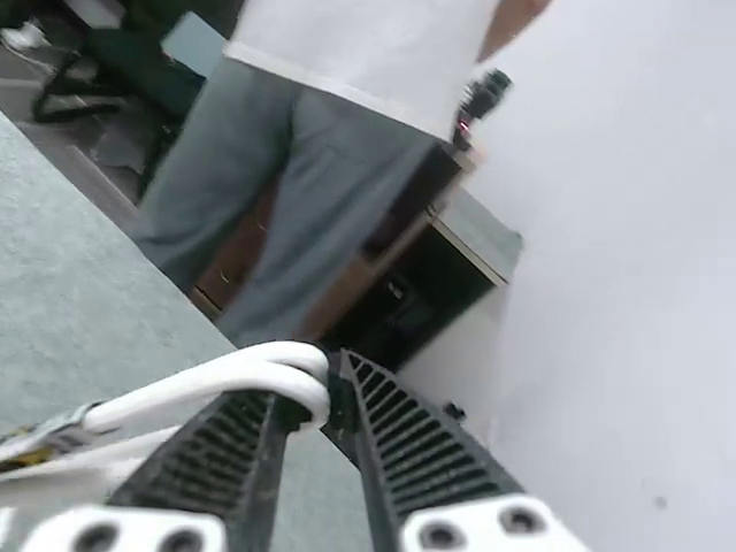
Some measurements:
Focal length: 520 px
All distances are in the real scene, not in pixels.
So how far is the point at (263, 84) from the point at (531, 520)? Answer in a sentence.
The distance separating the point at (263, 84) and the point at (531, 520) is roughly 34.8 inches.
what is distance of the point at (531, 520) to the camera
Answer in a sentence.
Seen from the camera, the point at (531, 520) lies at a depth of 3.0 inches.
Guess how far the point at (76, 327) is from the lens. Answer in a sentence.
From where the picture was taken, the point at (76, 327) is about 19.2 inches away.
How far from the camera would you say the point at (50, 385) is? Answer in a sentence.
The point at (50, 385) lies at roughly 17.0 inches from the camera.
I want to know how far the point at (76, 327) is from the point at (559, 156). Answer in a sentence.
The segment joining the point at (76, 327) and the point at (559, 156) has a length of 64.2 inches.
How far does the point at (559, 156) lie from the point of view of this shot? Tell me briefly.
The point at (559, 156) sits 69.1 inches from the camera.
